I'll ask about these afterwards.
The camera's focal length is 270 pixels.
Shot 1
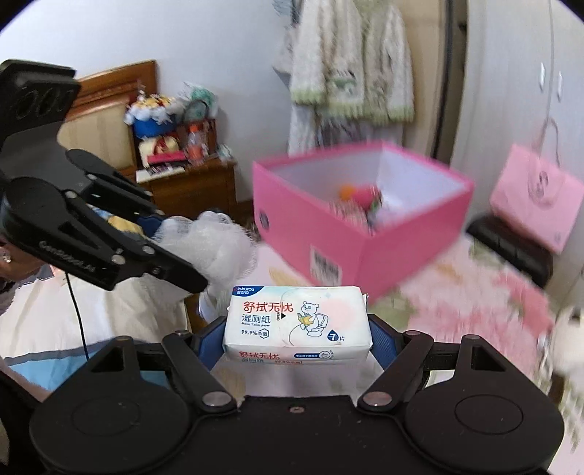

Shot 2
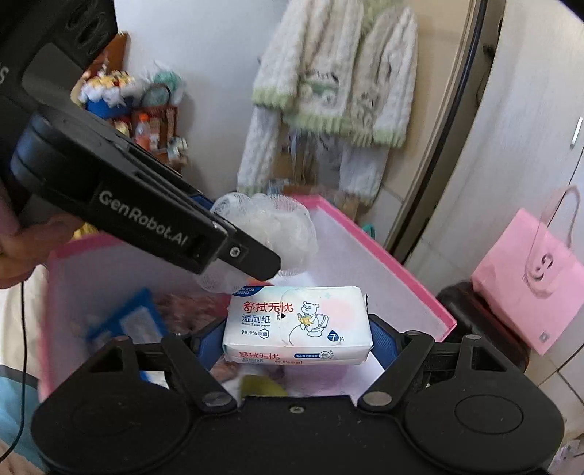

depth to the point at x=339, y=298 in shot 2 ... 14.0 centimetres
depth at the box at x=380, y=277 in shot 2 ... 26.0 centimetres
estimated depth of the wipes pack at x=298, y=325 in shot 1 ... 12.8 centimetres
